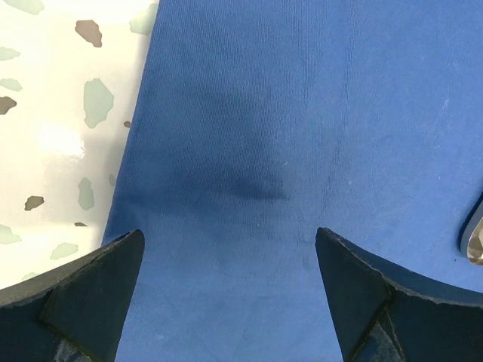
the cloth at pixel 290,117 left/right of gripper	right
jaw tips to the cloth at pixel 290,117 forward along the gripper's pointing direction (cm)	5
